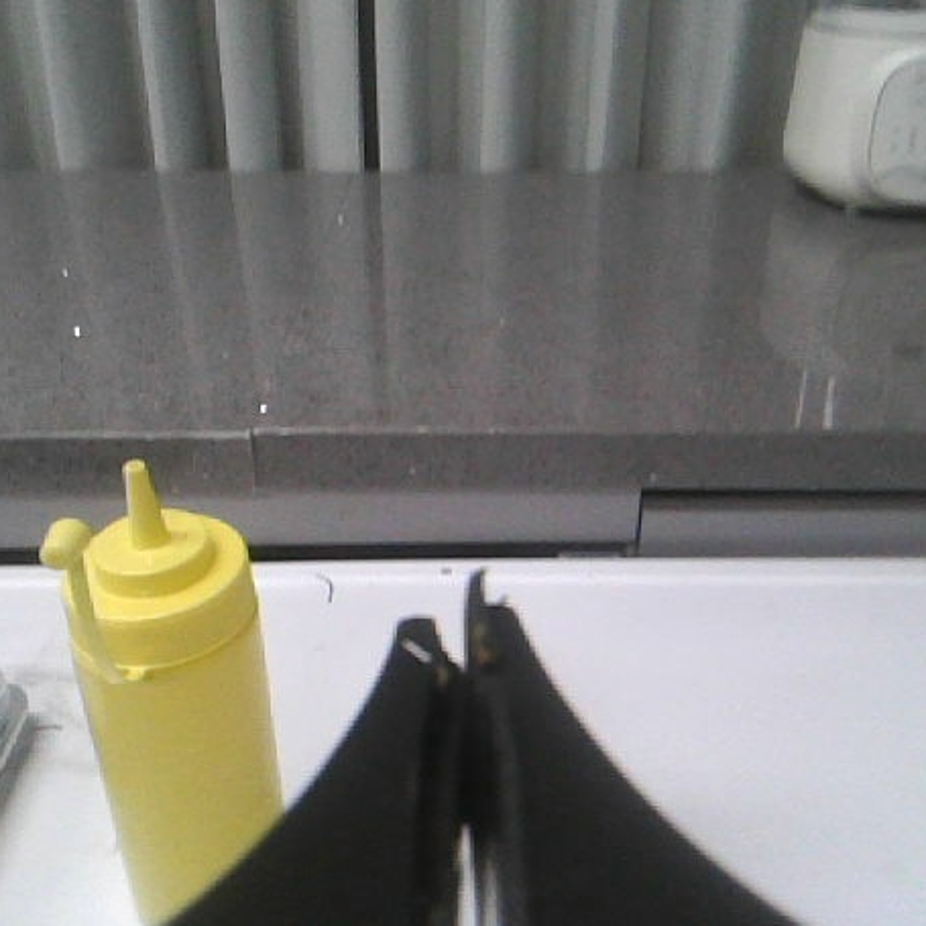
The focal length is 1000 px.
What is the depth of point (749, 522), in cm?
60.8
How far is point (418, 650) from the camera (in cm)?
10.3
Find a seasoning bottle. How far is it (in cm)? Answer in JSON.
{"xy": [171, 715], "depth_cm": 32.7}
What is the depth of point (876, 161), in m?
0.894
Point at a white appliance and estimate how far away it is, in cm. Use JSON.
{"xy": [914, 92], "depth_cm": 86.8}
